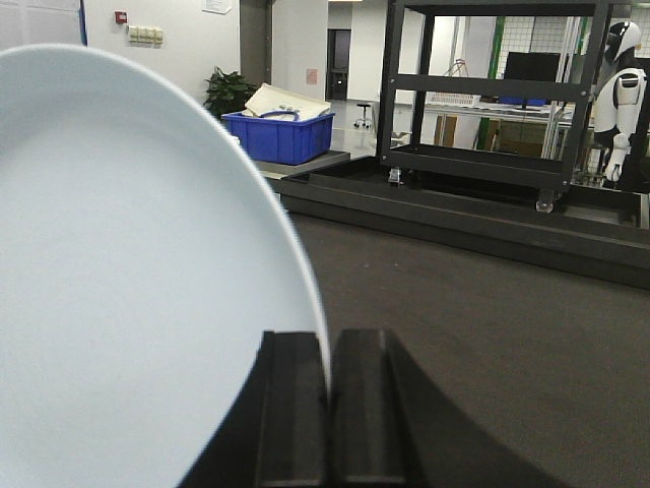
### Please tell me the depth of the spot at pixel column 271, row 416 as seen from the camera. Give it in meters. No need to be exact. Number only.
0.08

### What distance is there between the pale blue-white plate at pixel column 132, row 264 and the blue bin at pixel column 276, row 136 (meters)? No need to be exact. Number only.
1.79

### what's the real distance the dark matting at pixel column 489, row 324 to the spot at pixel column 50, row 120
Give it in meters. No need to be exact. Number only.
0.76

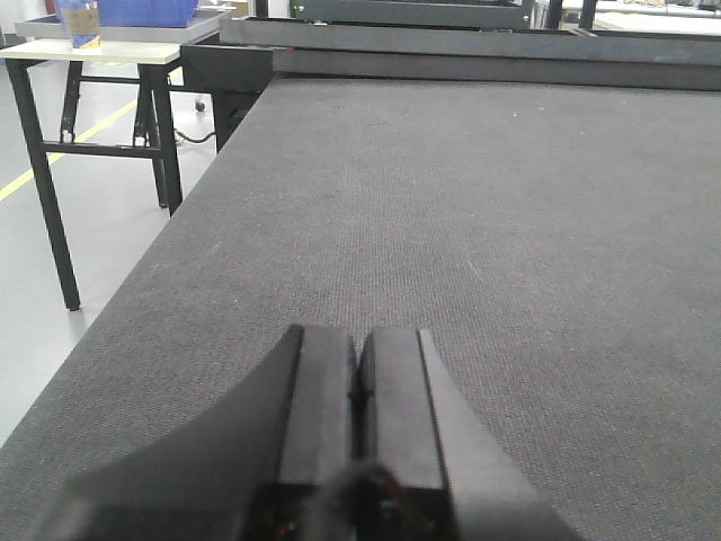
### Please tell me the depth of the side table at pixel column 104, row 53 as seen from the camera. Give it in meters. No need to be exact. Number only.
1.33

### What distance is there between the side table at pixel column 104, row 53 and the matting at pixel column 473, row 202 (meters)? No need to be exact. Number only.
1.14

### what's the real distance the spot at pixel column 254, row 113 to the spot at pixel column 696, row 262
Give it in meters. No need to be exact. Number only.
0.60

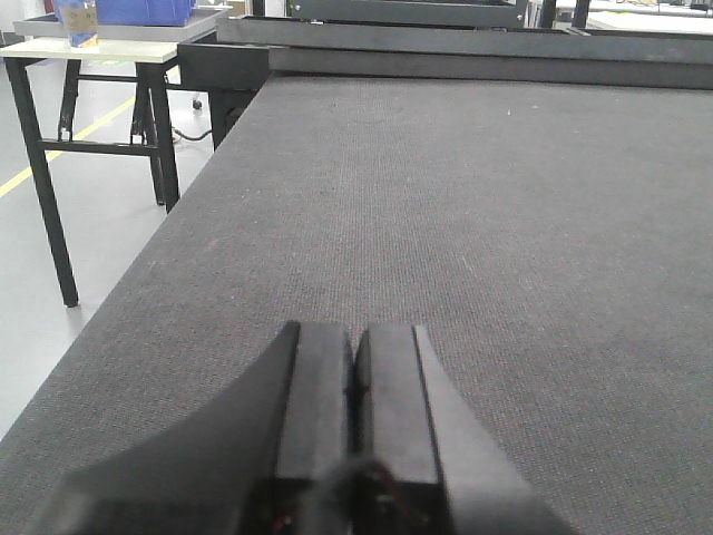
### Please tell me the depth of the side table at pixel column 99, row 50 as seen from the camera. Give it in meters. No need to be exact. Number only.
1.33

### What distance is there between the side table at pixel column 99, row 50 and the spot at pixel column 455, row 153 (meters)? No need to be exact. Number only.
1.05

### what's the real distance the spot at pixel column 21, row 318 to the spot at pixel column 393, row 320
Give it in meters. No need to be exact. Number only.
1.88

